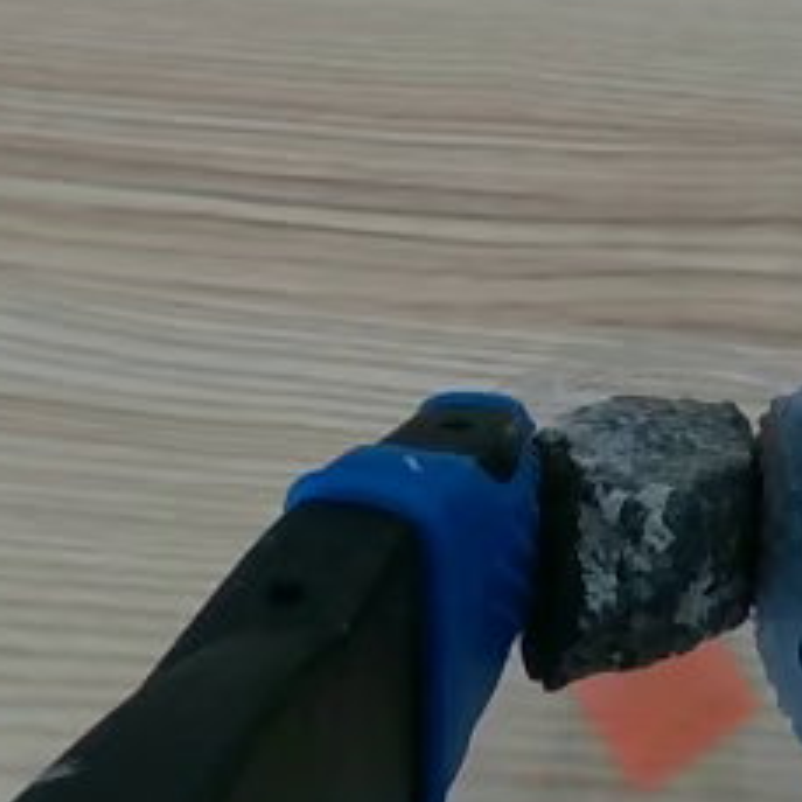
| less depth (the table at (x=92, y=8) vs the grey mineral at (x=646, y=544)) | The grey mineral |
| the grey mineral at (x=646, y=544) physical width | 23mm |
